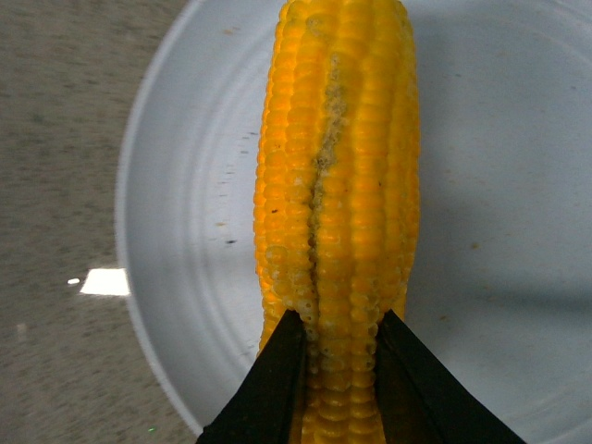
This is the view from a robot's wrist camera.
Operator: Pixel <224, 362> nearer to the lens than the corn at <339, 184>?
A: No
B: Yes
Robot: A
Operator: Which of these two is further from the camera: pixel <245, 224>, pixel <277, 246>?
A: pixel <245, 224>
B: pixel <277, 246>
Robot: A
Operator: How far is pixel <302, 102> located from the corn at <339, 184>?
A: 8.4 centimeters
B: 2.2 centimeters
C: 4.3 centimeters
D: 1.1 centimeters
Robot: B
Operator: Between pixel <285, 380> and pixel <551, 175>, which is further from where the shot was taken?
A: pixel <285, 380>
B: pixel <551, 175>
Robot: B
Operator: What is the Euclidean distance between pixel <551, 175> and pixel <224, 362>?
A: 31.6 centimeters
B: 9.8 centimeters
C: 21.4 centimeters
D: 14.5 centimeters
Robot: D
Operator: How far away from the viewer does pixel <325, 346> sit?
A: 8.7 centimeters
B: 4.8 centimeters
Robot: A
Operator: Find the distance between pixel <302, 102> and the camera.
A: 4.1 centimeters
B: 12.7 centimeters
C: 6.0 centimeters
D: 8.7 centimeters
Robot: D
